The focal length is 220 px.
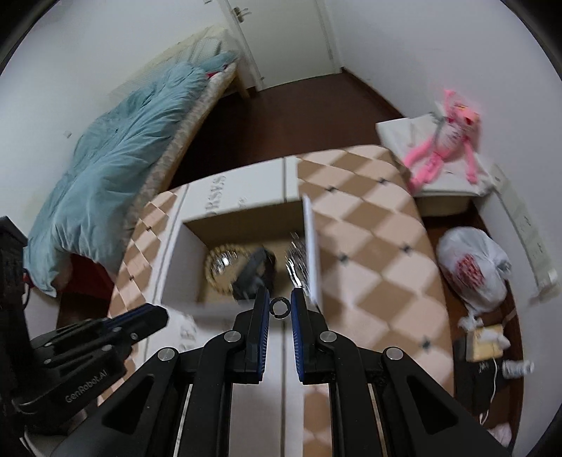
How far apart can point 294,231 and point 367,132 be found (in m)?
1.128

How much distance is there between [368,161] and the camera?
33.5cm

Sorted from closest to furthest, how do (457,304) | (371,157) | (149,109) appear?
(371,157)
(457,304)
(149,109)

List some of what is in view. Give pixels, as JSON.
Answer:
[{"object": "plastic bag", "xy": [474, 271]}]

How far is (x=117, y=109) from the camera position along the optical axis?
1.323 metres

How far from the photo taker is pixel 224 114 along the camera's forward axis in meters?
1.808

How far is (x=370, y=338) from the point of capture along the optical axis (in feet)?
0.659

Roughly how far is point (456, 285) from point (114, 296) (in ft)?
2.903

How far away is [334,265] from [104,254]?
498 mm

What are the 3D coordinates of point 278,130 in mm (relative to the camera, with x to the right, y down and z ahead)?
(-8, -732, 1331)

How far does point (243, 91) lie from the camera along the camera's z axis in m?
1.848

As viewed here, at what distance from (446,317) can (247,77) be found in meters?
2.481

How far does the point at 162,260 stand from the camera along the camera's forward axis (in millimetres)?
354

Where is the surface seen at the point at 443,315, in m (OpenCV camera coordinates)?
(0.186, 0.086, 0.182)

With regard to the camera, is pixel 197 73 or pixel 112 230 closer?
pixel 112 230

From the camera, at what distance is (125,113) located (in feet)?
4.265

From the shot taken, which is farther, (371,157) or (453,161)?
(453,161)

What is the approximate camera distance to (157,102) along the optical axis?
726 mm
